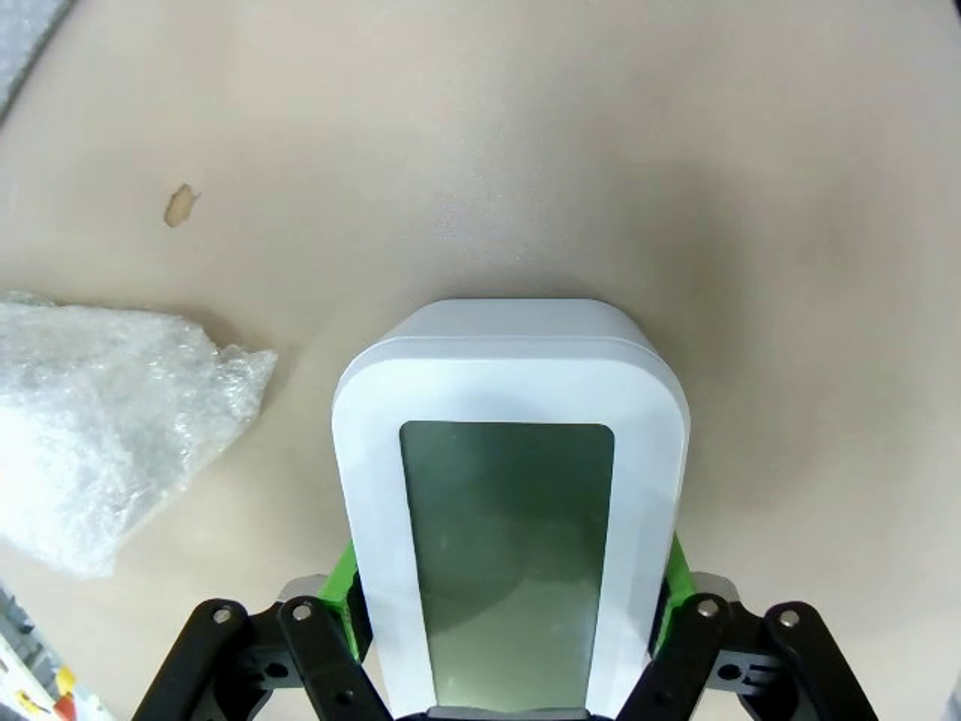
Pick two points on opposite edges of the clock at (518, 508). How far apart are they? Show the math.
Physical size ≈ 6.1 cm
Endpoints: (347, 508), (676, 508)
Size in pixels = 676 - 347 = 329 px
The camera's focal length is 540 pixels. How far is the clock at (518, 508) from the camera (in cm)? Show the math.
Depth = focal length · physical size / size in pixels = 540 · 6.1 / 329 = 10.0 cm
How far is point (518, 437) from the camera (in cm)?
9.0
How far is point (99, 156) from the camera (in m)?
0.14
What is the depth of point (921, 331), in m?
0.12
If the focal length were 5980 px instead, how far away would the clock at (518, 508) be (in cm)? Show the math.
Depth = focal length · physical size / size in pixels = 5980 · 6.1 / 329 = 110.9 cm
